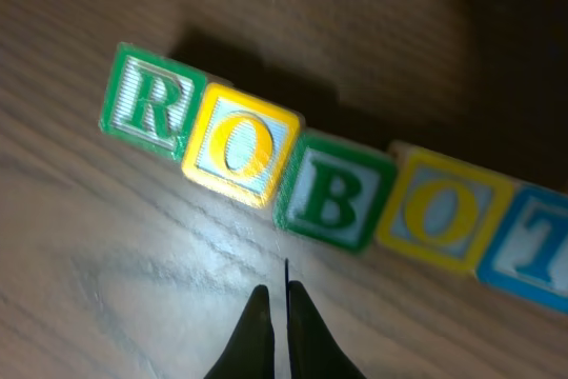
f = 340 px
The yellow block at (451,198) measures 3 cm across.
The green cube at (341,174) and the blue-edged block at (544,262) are 6 cm apart.
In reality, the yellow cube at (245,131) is 3 cm wide.
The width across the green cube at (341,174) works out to 3 cm.
